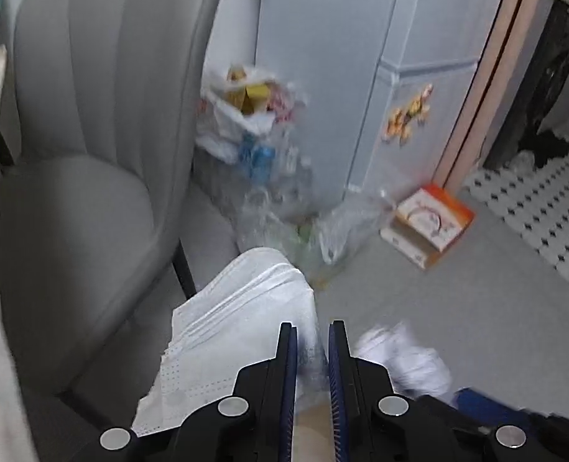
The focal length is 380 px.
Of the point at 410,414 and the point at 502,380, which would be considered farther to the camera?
the point at 502,380

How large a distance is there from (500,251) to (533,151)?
895 mm

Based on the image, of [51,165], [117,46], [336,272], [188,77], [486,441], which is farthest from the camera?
[336,272]

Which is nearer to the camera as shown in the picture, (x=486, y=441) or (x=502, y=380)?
(x=486, y=441)

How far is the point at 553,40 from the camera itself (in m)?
1.08

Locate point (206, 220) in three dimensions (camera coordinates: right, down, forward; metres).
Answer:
(-0.246, -0.035, 1.194)

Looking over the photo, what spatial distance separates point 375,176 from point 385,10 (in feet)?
1.48

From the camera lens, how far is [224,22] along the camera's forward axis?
101.1 centimetres

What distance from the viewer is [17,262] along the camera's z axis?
507 millimetres

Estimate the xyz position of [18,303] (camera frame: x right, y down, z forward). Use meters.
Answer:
(-0.399, 0.106, 0.463)

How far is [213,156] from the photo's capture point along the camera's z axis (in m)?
1.12

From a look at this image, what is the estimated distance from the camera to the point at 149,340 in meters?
0.90

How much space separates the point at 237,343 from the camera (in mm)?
128

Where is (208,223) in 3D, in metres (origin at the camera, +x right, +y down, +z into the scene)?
(-0.240, -0.023, 1.186)

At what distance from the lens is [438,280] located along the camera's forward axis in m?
1.13

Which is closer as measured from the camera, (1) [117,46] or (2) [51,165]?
(1) [117,46]

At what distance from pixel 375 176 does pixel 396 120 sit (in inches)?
6.95

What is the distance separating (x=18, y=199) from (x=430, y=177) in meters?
1.21

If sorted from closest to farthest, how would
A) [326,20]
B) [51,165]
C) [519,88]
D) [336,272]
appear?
[51,165] → [326,20] → [336,272] → [519,88]

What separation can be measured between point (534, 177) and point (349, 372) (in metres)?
2.00

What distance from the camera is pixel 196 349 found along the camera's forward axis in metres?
0.13

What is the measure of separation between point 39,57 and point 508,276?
57.95 inches

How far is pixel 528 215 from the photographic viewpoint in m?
1.41
